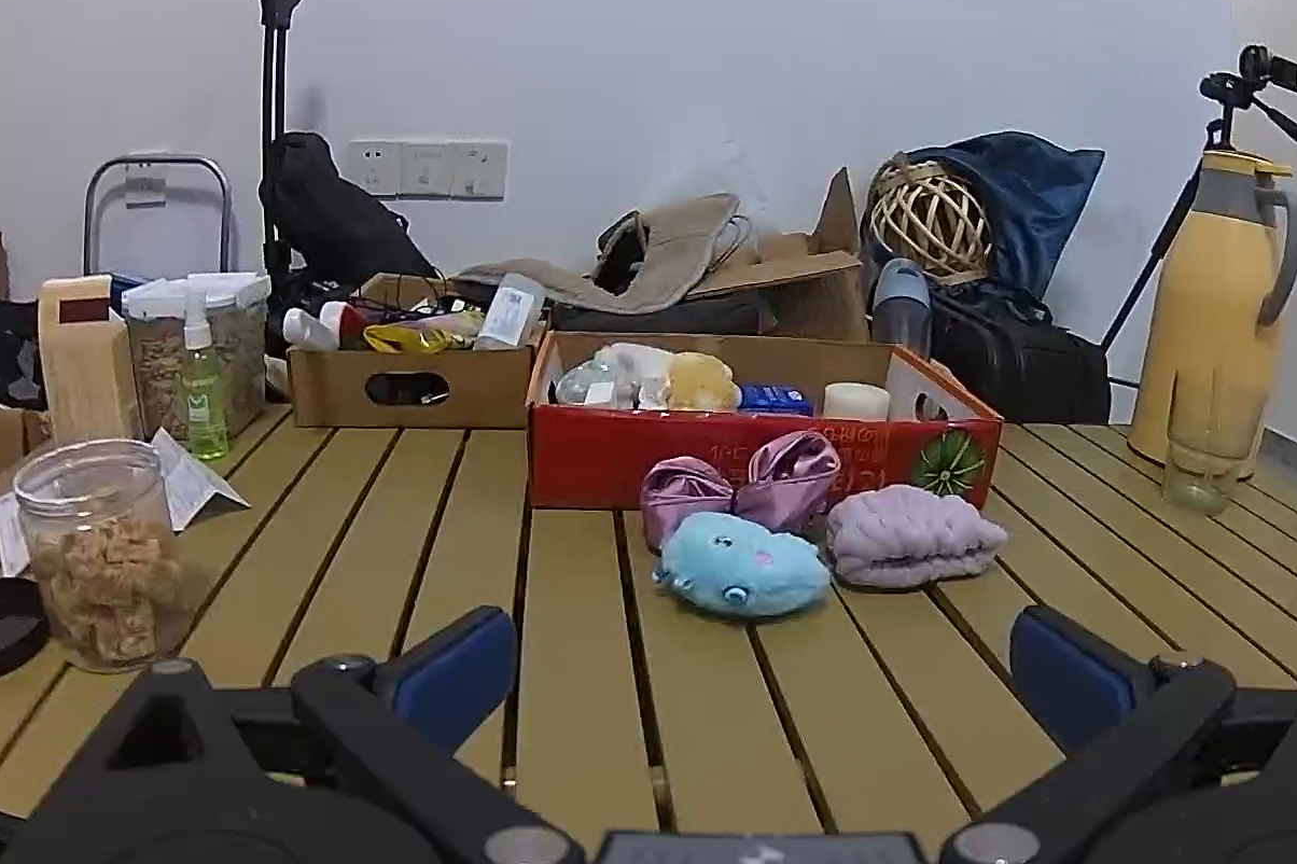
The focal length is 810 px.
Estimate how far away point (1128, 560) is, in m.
0.516
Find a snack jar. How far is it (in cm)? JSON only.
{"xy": [101, 555], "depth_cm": 27.5}
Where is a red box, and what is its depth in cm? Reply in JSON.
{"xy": [585, 461], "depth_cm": 50.9}
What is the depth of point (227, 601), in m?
0.357
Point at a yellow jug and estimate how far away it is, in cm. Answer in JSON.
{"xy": [1216, 329], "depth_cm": 65.7}
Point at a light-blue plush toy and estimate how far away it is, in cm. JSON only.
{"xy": [742, 579], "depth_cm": 40.2}
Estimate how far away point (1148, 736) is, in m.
0.073
